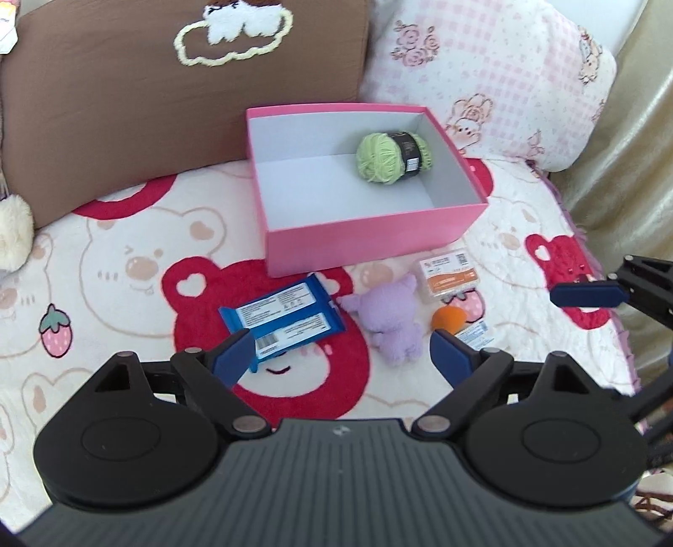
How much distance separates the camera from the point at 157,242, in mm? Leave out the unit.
375
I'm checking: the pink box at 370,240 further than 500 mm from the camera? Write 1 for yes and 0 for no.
0
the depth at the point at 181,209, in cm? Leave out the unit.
40.2
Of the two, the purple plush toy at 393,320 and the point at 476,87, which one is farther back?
point at 476,87
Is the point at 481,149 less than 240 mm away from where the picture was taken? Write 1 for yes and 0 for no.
0
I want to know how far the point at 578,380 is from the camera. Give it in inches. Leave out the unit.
2.5
